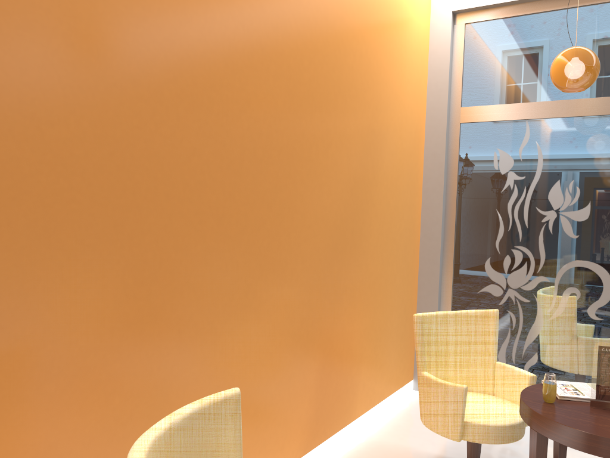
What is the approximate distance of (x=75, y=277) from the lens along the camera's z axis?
186cm

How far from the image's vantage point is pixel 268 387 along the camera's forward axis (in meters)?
2.93

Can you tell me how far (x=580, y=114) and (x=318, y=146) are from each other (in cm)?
244

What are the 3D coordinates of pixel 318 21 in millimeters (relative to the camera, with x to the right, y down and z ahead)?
(81, -1253, 3188)

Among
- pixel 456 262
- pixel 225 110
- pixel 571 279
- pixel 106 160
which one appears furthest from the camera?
pixel 456 262

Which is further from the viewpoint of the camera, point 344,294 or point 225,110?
point 344,294

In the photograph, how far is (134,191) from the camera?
2.07 meters

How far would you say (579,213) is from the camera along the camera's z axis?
4.33m

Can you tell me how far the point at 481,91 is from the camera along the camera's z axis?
474cm

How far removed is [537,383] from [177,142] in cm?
377

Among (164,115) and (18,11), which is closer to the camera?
(18,11)

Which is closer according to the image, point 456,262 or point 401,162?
point 401,162

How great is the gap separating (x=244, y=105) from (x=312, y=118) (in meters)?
0.66

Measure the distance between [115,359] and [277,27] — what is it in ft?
6.11

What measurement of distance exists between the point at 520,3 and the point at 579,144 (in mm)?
1322

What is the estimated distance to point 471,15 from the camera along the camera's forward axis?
477cm

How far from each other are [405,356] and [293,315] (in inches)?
79.6

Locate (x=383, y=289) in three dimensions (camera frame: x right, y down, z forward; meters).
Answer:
(0.63, 0.49, 4.25)

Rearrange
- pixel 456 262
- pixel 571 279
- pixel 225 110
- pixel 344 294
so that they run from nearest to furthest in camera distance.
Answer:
pixel 225 110 < pixel 344 294 < pixel 571 279 < pixel 456 262

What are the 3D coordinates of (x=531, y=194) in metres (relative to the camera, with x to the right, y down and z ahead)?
(1.94, -0.30, 4.52)

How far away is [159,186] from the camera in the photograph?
217 cm

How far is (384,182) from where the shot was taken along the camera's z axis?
4164mm

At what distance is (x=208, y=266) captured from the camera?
2.45 meters
